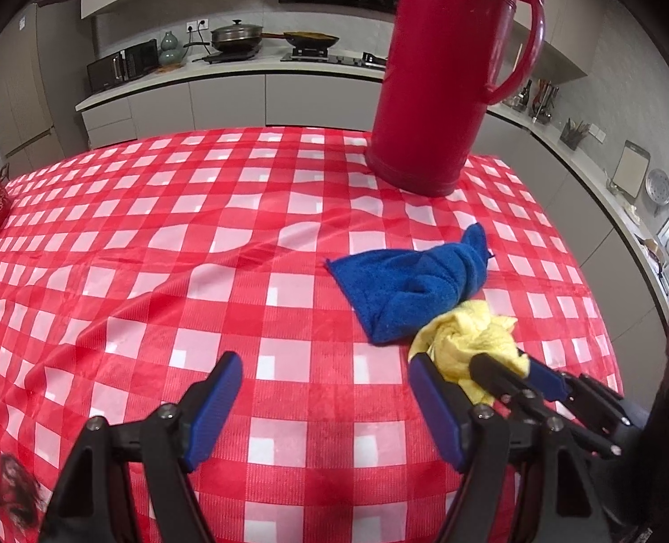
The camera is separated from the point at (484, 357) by 130 mm.
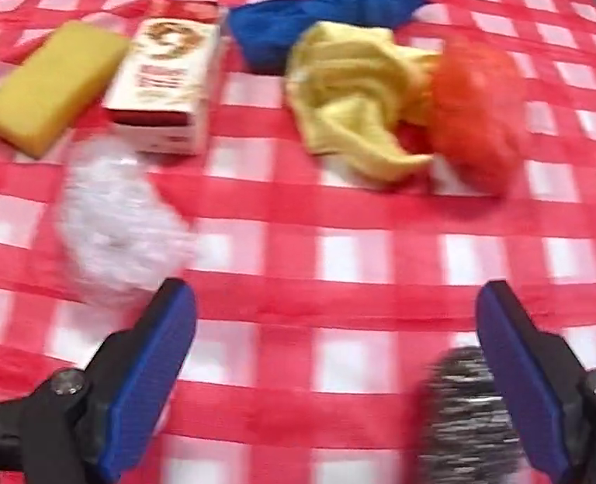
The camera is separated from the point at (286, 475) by 182 mm.
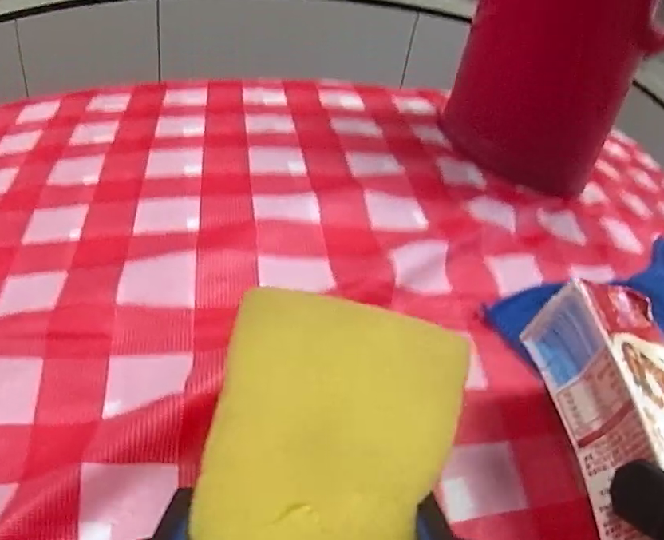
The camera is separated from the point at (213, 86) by 387 mm.
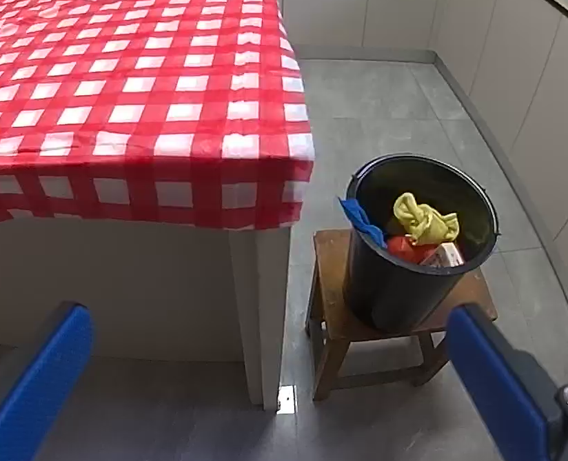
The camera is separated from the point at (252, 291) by 568 mm.
